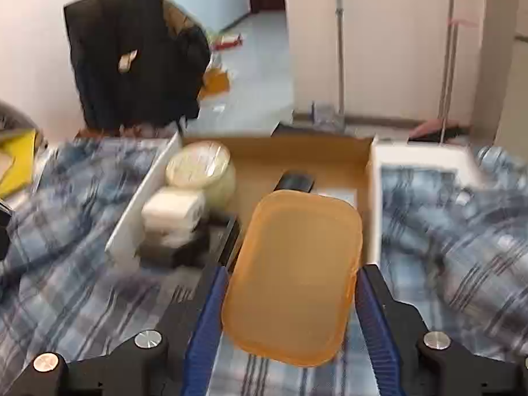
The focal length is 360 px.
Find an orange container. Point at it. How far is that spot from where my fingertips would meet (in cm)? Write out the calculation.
Where the fingertips would meet: at (290, 279), depth ≈ 12.9 cm
Orange container: at (290, 289), depth ≈ 11.0 cm
Forward = object depth - fingertip depth = 11.0 - 12.9 = -1.9 cm
Right of the fingertips ≈ 0.0 cm
Down from the fingertips ≈ -0.2 cm
Straight-line distance = sqrt(forward^2 + right^2 + down^2) = sqrt((-1.9)^2 + 0.0^2 + (-0.2)^2) = 1.9 cm
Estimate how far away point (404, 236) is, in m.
0.325
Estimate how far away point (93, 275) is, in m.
0.320
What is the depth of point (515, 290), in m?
0.238
